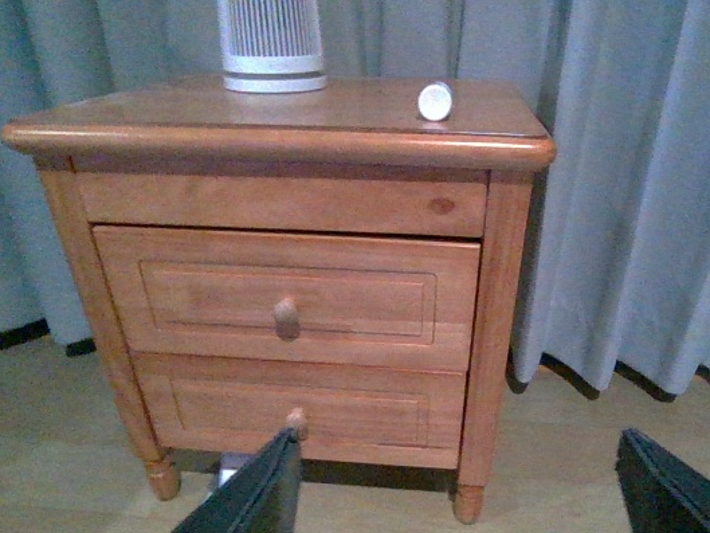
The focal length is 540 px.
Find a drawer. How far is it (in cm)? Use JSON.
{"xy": [275, 296], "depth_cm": 54.8}
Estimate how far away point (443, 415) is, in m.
0.62
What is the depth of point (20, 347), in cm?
109.8
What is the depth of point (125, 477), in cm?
80.2
